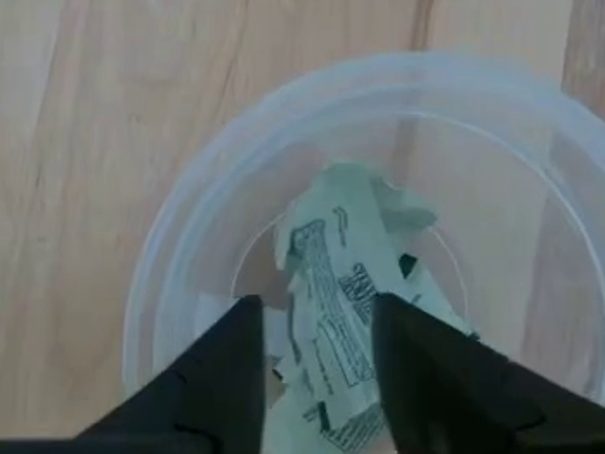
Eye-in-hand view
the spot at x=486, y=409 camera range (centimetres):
7
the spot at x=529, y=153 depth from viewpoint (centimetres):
16
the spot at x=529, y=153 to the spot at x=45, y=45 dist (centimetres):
13
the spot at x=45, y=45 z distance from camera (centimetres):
14
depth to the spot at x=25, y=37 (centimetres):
14
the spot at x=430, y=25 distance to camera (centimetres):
16
